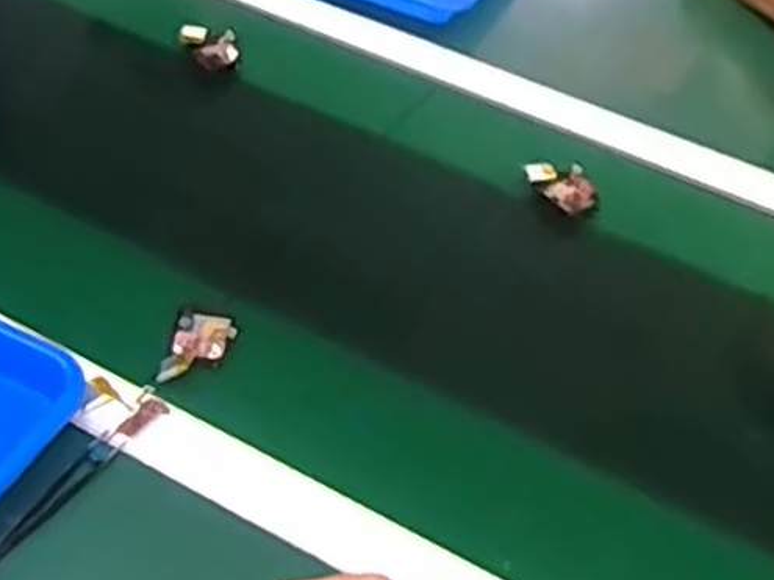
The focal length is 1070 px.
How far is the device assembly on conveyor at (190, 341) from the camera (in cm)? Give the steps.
Edges: (189, 307), (160, 384)
Real size ~ 5.0 cm
Size in the image = sqrt((189 - 160)**2 + (384 - 307)**2) = 82 px
Distance from the camera = focal length * real size / size in the image = 1070 * 5.0 / 82 = 65.2 cm
